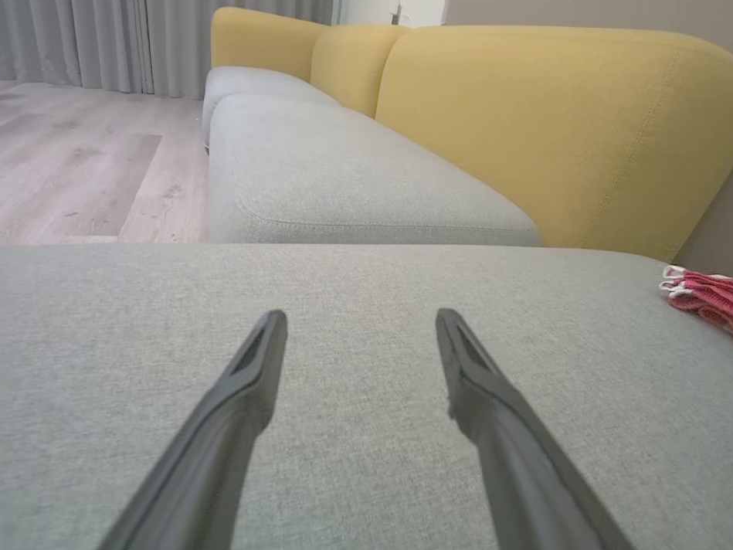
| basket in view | No |
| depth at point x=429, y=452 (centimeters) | 17.7 |
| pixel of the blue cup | No blue cup in view |
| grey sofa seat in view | Yes |
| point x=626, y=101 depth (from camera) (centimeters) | 62.2 |
